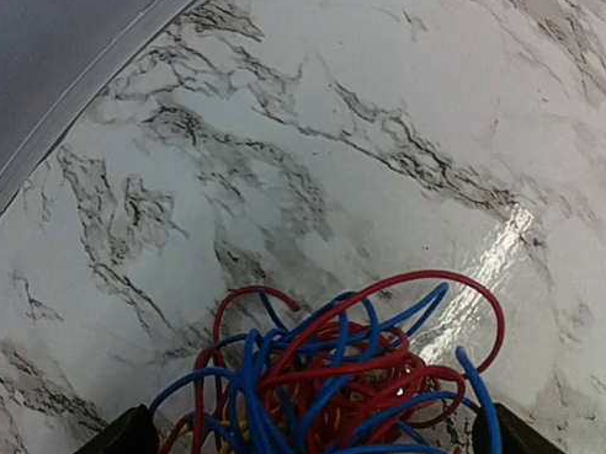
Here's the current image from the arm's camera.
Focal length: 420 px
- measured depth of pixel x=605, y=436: 120 mm
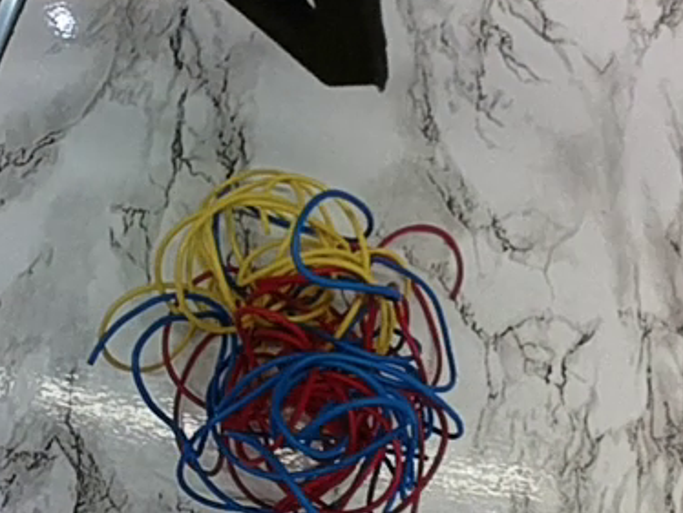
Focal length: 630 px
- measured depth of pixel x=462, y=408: 215 mm
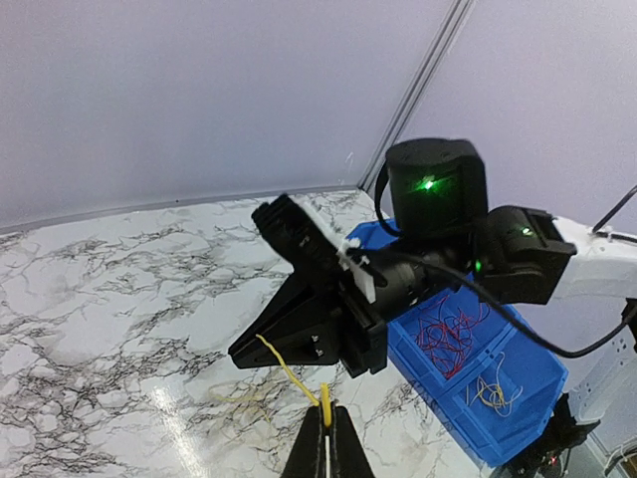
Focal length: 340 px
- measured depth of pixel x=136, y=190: 557 mm
